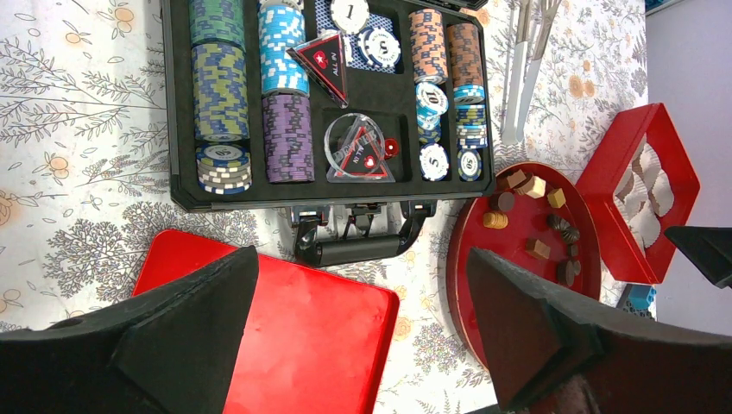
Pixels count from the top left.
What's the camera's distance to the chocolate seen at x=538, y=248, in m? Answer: 0.512 metres
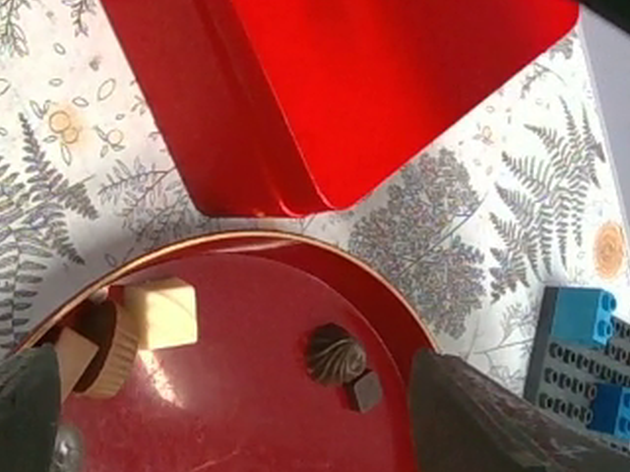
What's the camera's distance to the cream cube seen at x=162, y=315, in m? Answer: 0.329 metres
